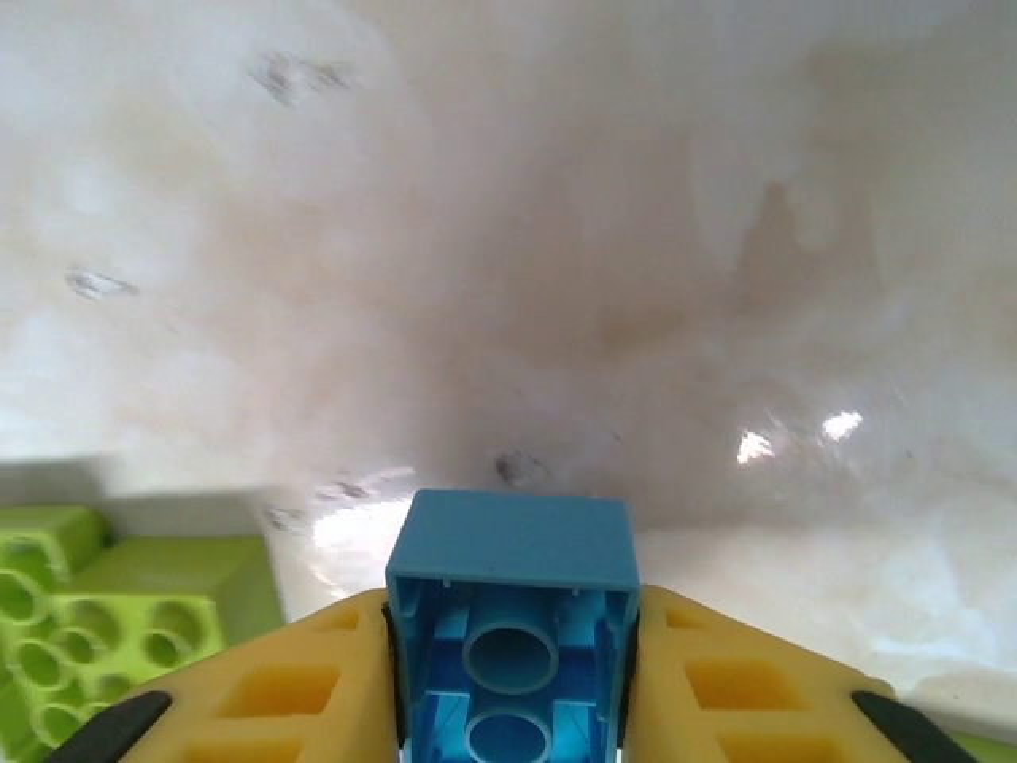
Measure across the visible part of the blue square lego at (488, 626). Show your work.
Physical size ≈ 3.1 cm
Endpoints: (394, 626), (633, 626)
Size in the image = 633 − 394 = 239 px
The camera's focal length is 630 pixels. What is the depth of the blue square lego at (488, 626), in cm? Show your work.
Distance = focal length × physical size / size in the image = 630 × 3.1 / 239 = 8.2 cm
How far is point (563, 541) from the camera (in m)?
0.09
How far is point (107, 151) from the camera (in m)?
0.10
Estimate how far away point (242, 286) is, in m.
0.11
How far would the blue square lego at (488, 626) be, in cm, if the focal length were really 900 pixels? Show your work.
Distance = focal length × physical size / size in the image = 900 × 3.1 / 239 = 11.7 cm
